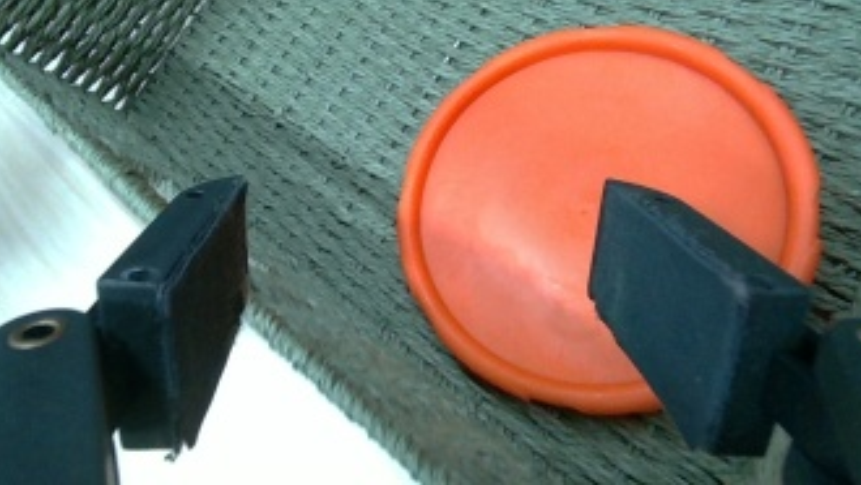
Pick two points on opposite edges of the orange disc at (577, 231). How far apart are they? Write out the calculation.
Physical size ≈ 14.8 cm
Edge pixels: (445, 343), (756, 81)
Size in pixels = √((756 − 445)² + (343 − 81)²) = 407 px
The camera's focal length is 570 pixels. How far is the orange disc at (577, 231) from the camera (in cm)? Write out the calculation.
Depth = focal length × physical size ÷ size in pixels = 570 × 14.8 ÷ 407 = 20.7 cm
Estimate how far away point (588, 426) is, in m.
0.205
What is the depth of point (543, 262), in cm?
21.8
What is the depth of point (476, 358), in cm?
21.4
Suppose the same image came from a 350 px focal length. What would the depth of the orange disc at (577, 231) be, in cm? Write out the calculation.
Depth = focal length × physical size ÷ size in pixels = 350 × 14.8 ÷ 407 = 12.7 cm
